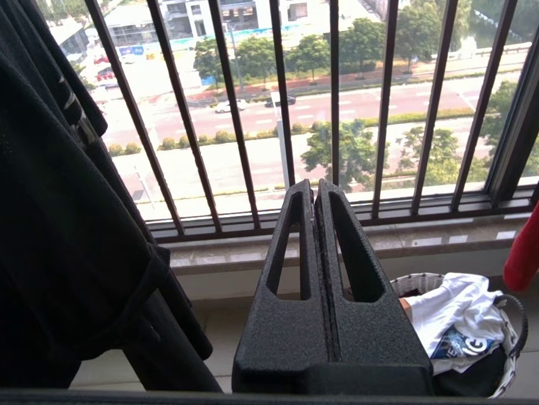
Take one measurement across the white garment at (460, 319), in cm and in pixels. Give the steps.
True size ≈ 21.1 cm
Edge pixels: (443, 278), (478, 359)
Apparent size = √((478 - 443)² + (359 - 278)²) = 88 px
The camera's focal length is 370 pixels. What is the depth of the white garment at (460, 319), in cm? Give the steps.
Distance = focal length · true size / apparent size = 370 · 21.1 / 88 = 88.7 cm
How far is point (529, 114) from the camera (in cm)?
97.6
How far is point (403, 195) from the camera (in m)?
1.205
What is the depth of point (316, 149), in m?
1.086
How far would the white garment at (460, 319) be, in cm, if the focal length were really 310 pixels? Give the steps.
Distance = focal length · true size / apparent size = 310 · 21.1 / 88 = 74.3 cm
